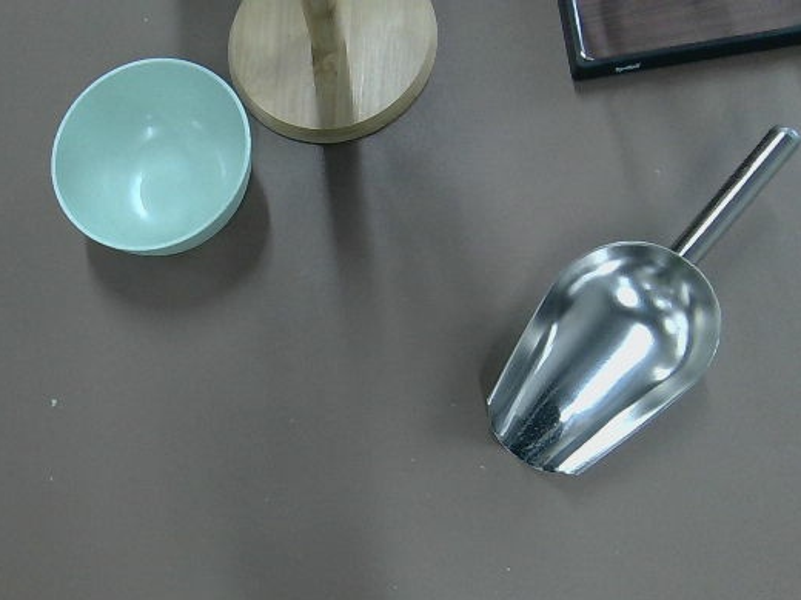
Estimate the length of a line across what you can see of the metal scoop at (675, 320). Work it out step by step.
Actual size: about 8.7 cm
Endpoints: (613, 243), (709, 362)
Apparent size = sqrt((709 - 613)^2 + (362 - 243)^2) = 153 px
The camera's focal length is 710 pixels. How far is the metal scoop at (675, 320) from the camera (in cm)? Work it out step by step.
Distance = focal length * actual size / apparent size = 710 * 8.7 / 153 = 40.4 cm
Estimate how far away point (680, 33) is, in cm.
46.5
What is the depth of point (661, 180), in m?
0.464
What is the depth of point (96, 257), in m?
0.515
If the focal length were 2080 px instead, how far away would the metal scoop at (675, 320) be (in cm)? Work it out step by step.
Distance = focal length * actual size / apparent size = 2080 * 8.7 / 153 = 118.3 cm
